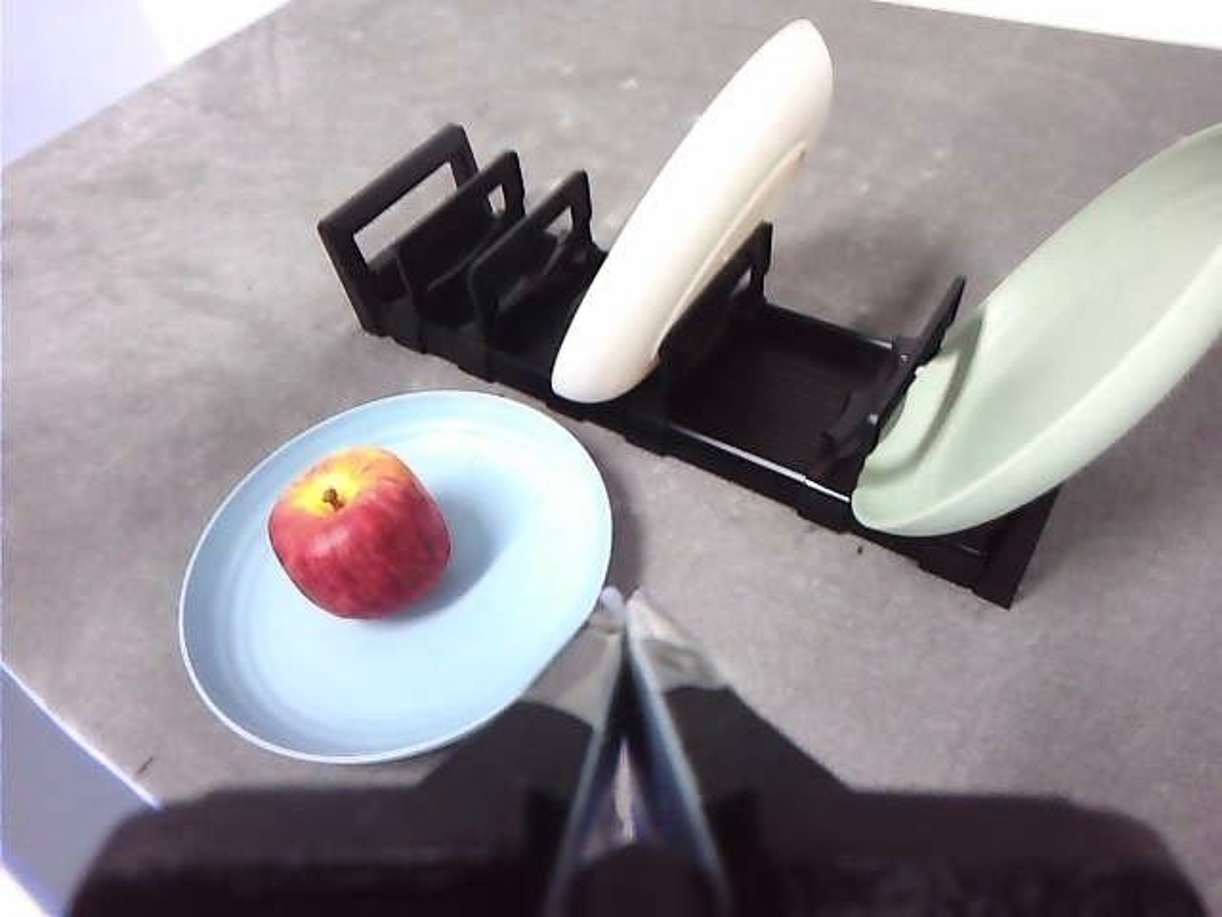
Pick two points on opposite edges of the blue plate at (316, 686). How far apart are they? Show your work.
Actual size ~ 19.6 cm
Opposite edges: (214, 711), (575, 440)
Size in the image = sqrt((575 - 214)**2 + (711 - 440)**2) = 451 px
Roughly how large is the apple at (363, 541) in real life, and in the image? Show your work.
Actual size ~ 7.1 cm
Opposite edges: (314, 467), (405, 604)
Size in the image = sqrt((405 - 314)**2 + (604 - 467)**2) = 164 px
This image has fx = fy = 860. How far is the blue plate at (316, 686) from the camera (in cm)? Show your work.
Distance from the camera = focal length * actual size / size in the image = 860 * 19.6 / 451 = 37.4 cm
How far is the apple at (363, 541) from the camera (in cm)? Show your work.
Distance from the camera = focal length * actual size / size in the image = 860 * 7.1 / 164 = 37.2 cm
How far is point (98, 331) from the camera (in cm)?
56.4
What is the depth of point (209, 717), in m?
0.382
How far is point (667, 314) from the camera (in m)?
0.354
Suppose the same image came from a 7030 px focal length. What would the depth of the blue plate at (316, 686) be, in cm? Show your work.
Distance from the camera = focal length * actual size / size in the image = 7030 * 19.6 / 451 = 305.5 cm
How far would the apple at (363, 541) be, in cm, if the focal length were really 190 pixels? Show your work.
Distance from the camera = focal length * actual size / size in the image = 190 * 7.1 / 164 = 8.2 cm
